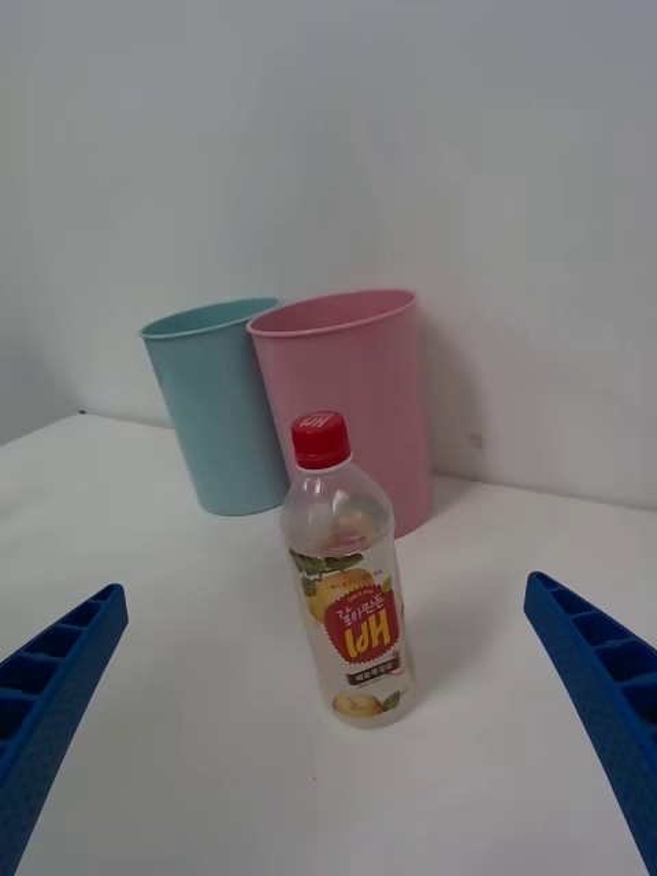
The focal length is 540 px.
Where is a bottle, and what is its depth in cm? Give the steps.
Location: (348, 575)
Opposite edges: (296, 579), (396, 559)
Size in pixels = sqrt((396 - 296)**2 + (579 - 559)**2) = 102 px
Actual size ~ 6.0 cm
Distance = focal length * actual size / size in pixels = 540 * 6.0 / 102 = 31.8 cm
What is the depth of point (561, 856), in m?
0.269
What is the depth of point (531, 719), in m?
0.338
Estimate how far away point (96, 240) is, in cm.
83.9
